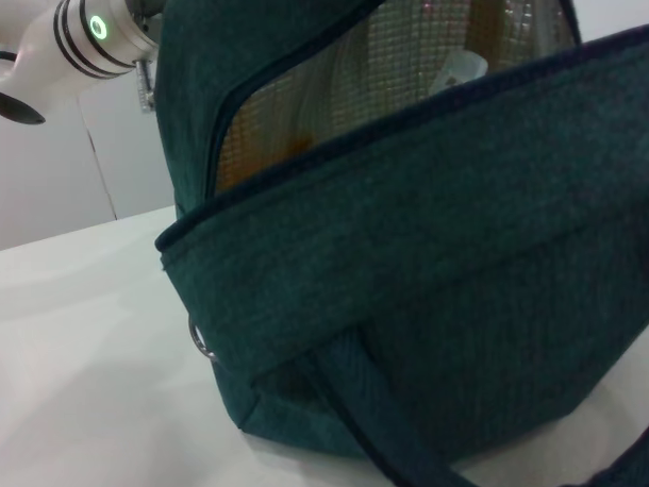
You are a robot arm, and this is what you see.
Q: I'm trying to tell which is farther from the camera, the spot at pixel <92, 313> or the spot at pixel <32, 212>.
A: The spot at pixel <32, 212>.
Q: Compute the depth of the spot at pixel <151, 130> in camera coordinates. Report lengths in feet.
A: 4.2ft.
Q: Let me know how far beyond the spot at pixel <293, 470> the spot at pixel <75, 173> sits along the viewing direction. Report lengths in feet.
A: 3.2ft.
